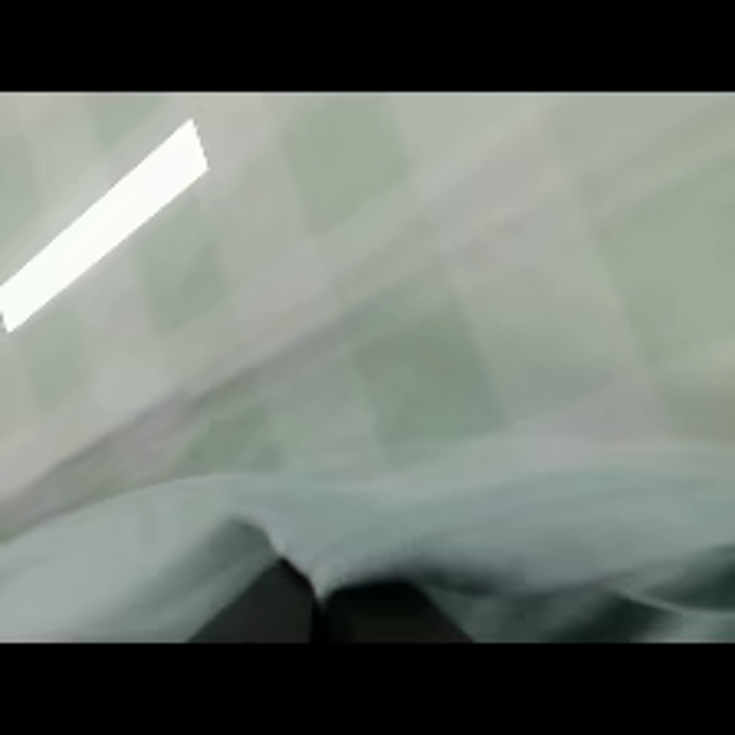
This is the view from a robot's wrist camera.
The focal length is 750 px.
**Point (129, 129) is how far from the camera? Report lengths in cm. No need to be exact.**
30 cm

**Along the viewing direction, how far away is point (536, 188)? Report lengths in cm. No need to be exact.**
21 cm

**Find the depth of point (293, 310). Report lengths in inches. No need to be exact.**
10 in

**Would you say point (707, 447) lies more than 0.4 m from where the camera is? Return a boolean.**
False

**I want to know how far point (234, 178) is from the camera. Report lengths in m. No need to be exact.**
0.27 m

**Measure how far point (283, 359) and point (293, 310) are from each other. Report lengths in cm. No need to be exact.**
2 cm

